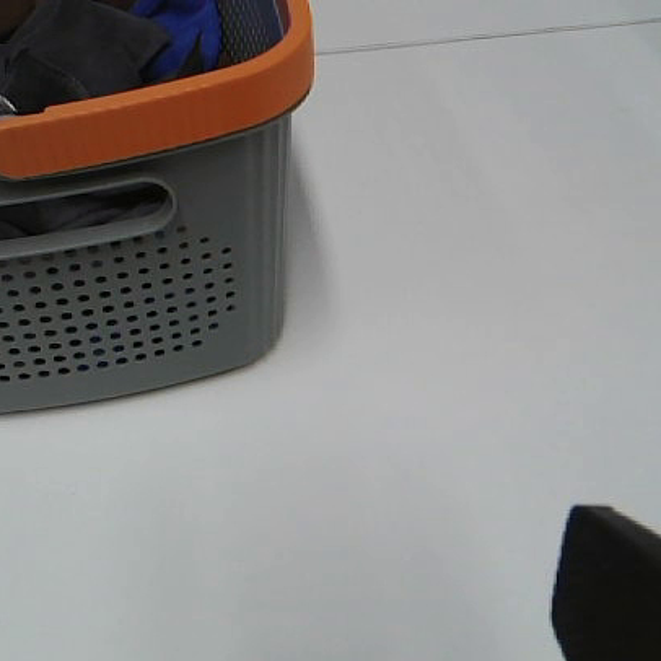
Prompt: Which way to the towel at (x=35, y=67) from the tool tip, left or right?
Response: Left, I think.

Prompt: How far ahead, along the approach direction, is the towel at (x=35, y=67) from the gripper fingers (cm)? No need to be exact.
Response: About 42 cm along the axis.

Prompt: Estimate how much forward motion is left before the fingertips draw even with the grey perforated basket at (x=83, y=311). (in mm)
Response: About 277 mm.

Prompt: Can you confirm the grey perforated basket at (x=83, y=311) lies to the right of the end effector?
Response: no

